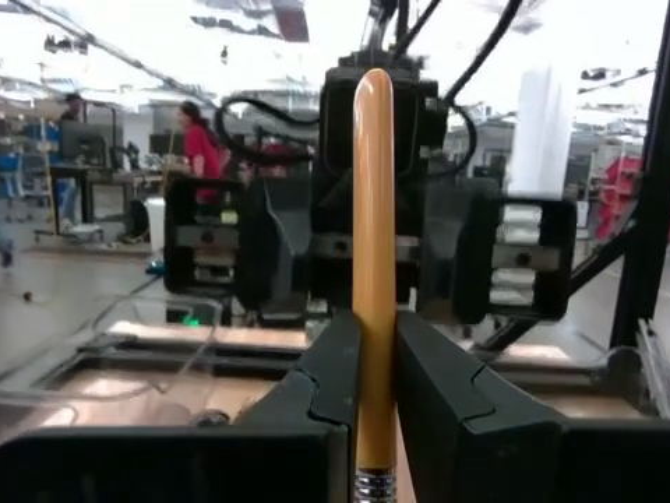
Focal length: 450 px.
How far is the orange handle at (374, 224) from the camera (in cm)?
10.5
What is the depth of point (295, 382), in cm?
7.0
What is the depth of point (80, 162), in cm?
488.9
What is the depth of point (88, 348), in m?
0.621
